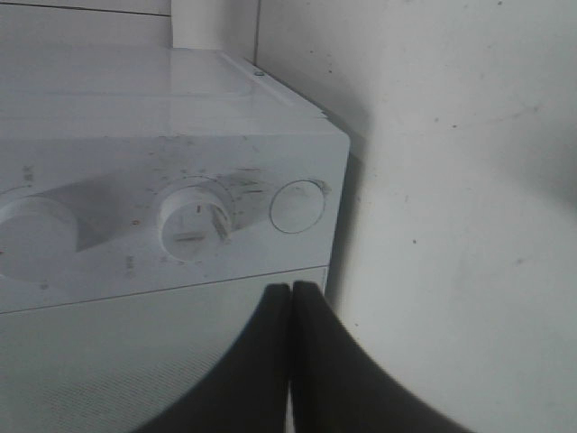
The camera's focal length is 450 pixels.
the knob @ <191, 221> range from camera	229 millimeters
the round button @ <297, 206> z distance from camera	269 millimeters
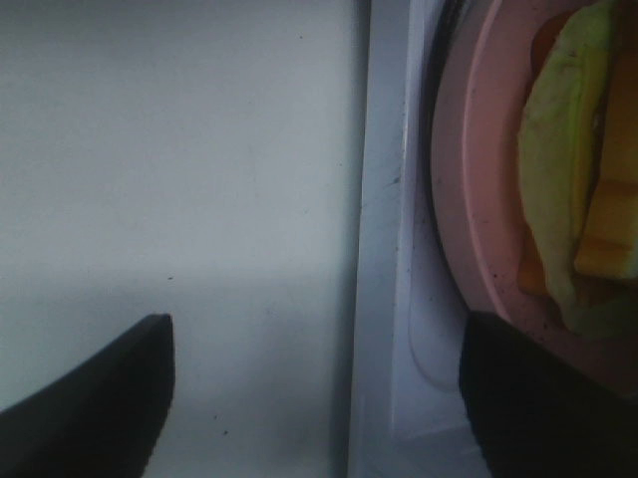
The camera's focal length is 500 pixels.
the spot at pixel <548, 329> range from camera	230 millimeters
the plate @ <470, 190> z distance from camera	172 millimeters
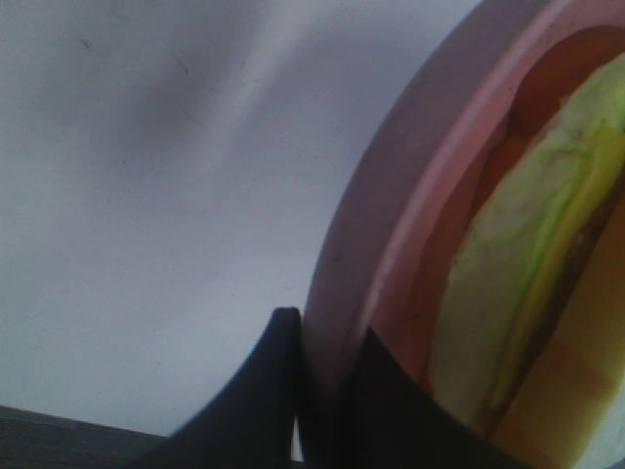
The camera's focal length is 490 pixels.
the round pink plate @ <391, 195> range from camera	80 millimeters
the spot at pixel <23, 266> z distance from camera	226 millimeters
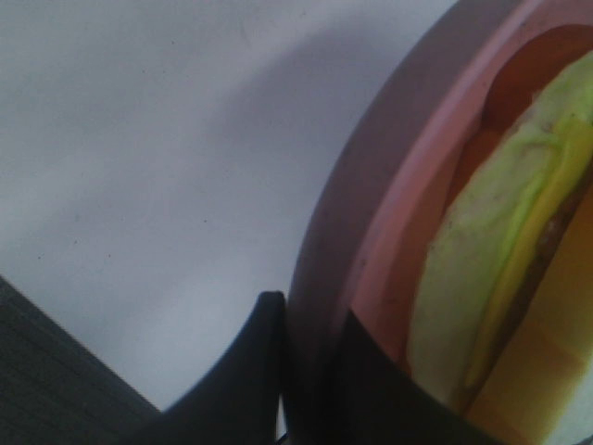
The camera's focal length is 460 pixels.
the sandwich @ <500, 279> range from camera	124 millimeters
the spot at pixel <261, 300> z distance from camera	109 millimeters
